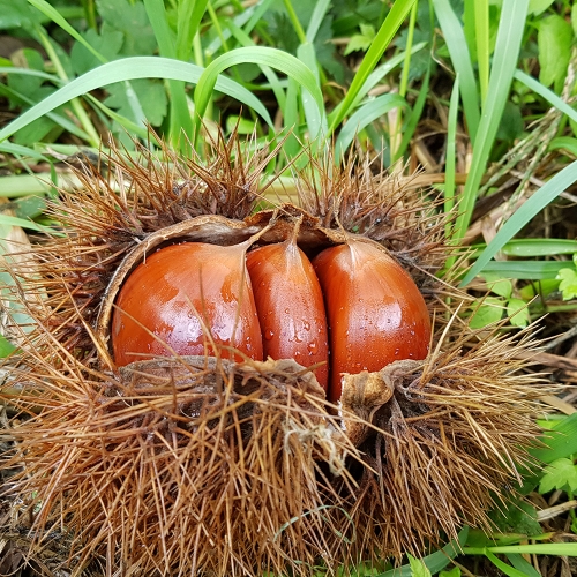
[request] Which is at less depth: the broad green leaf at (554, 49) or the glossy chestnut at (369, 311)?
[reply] glossy chestnut
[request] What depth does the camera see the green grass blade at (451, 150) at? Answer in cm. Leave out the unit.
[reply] 23.1
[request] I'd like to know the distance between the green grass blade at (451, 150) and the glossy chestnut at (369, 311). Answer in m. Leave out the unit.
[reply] 0.071
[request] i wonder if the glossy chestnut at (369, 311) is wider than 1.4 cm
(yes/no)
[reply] yes
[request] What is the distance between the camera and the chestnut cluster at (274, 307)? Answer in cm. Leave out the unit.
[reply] 17.5
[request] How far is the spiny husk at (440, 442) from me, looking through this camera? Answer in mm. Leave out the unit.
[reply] 174
